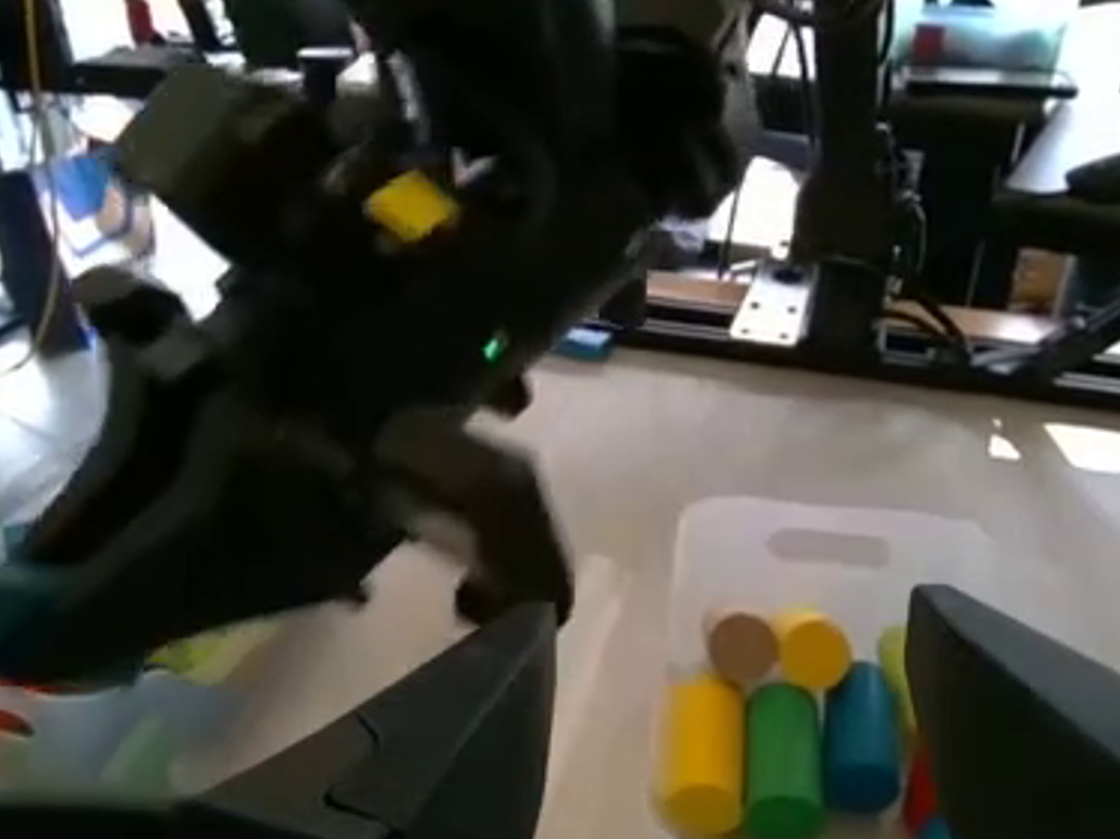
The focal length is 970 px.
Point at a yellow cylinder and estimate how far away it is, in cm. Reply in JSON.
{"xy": [702, 777], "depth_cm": 36.7}
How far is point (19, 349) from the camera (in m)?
2.773
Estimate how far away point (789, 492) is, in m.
0.602
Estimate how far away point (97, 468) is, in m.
0.234
